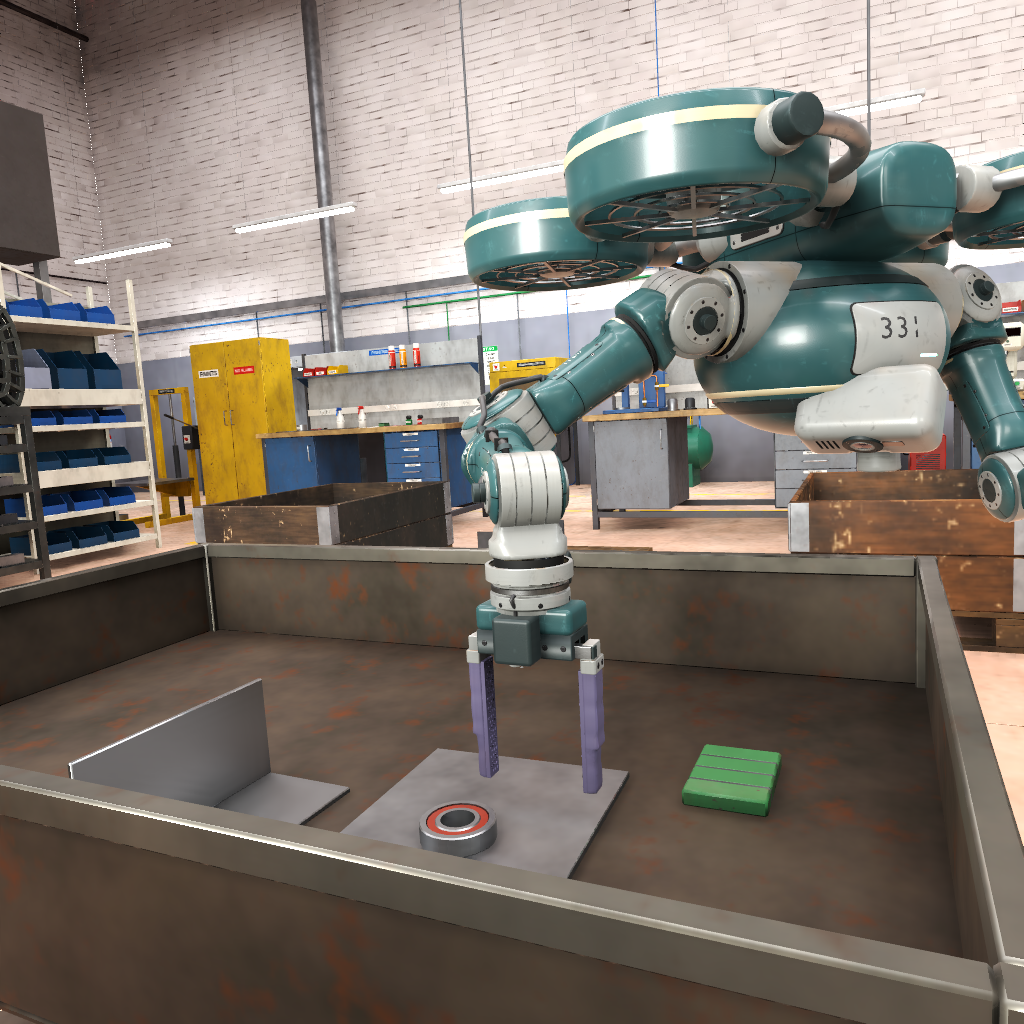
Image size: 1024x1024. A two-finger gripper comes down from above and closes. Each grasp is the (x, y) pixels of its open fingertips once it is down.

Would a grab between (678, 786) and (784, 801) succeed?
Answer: Yes

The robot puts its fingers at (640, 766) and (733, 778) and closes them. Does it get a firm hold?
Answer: No

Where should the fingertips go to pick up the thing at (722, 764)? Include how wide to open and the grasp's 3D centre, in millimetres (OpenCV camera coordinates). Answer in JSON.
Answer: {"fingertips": [[683, 775], [787, 789]], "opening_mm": 90, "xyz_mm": [197, 240, 713]}

